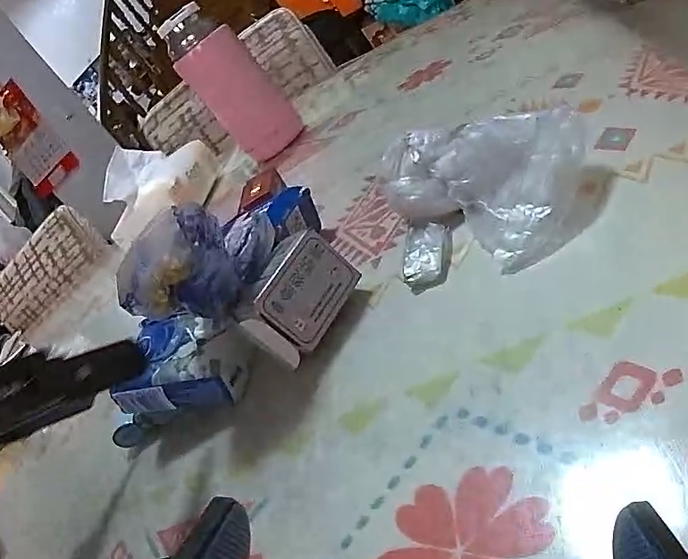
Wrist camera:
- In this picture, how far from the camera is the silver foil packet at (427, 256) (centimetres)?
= 24.2
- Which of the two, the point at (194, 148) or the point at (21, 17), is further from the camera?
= point at (21, 17)
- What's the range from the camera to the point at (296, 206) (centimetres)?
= 31.8
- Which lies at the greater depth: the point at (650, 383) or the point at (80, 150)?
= point at (80, 150)
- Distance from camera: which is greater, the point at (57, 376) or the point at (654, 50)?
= point at (654, 50)
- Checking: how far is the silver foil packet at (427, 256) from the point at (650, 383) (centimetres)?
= 12.5
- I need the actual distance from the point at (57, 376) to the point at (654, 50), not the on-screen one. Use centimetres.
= 34.0
